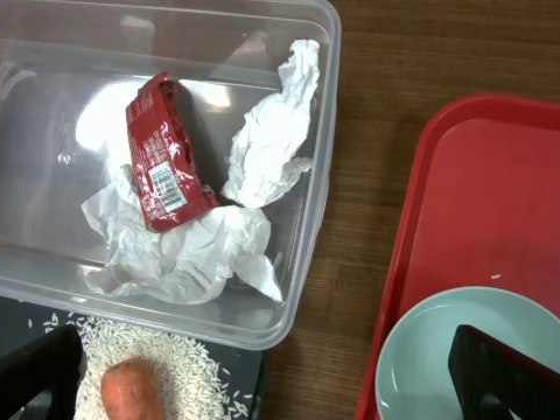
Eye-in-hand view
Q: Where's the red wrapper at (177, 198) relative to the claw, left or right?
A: left
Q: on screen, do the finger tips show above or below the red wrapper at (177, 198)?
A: below
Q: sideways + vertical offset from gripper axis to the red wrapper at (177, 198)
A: left by 6.3 centimetres, down by 3.6 centimetres
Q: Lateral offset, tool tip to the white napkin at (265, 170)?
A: left by 0.3 centimetres
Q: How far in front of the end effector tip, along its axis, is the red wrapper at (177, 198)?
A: ~16.9 centimetres
